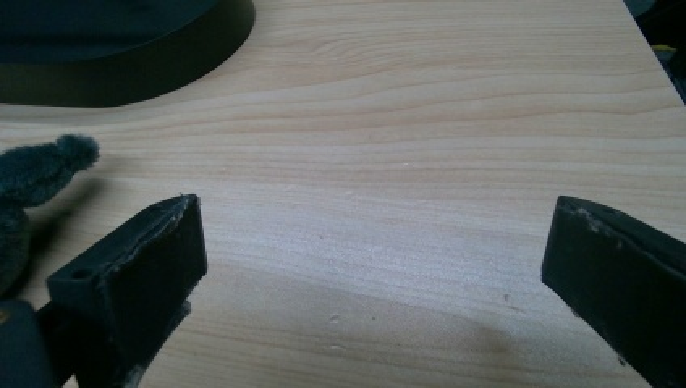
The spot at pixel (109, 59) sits 17.7 cm from the camera.
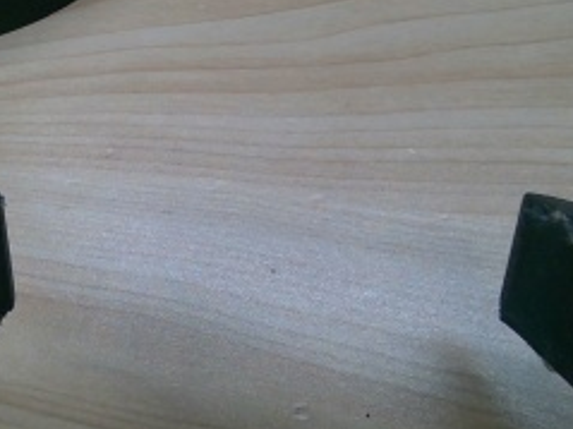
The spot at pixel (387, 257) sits 12.5 cm from the camera.
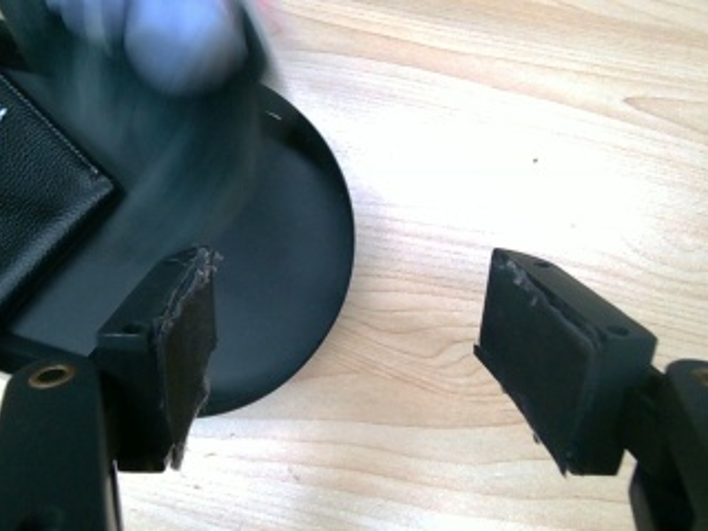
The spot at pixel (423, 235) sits 23.3 cm from the camera.
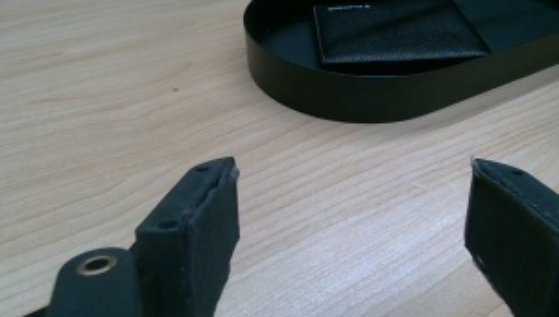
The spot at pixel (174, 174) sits 20.4 cm from the camera.
